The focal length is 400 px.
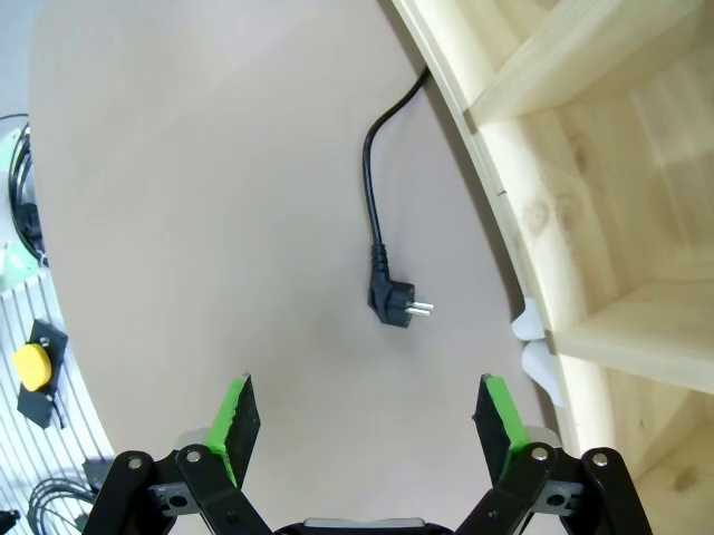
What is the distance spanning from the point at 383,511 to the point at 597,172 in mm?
358

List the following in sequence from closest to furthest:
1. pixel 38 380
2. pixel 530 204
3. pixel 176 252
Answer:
pixel 530 204 < pixel 176 252 < pixel 38 380

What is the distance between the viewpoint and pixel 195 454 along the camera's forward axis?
93 millimetres

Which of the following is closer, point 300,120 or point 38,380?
point 300,120

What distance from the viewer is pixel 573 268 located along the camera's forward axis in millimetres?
287

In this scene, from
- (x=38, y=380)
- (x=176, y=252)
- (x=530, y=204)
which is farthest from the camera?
(x=38, y=380)

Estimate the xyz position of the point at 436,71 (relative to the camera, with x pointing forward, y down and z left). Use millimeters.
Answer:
(304, -170, -66)

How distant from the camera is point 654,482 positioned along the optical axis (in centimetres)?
27.5

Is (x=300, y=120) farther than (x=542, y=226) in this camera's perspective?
Yes

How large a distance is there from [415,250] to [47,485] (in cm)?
60.5

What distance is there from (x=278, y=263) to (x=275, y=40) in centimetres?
21.8

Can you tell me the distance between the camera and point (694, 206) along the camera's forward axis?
0.27 metres

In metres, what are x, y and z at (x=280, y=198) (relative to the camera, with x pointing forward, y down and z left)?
(0.337, -0.066, 0.066)

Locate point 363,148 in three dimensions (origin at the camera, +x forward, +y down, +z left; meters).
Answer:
(0.344, -0.112, -0.005)

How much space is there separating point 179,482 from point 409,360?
0.27 metres

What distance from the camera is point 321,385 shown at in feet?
1.10

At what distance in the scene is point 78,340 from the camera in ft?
1.02

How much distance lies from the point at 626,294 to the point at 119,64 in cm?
52.9

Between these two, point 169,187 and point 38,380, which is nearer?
point 169,187

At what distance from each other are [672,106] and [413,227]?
0.885 ft

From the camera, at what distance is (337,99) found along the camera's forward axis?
344 mm

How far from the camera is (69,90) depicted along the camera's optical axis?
0.32 meters

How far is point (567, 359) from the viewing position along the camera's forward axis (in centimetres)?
28.5
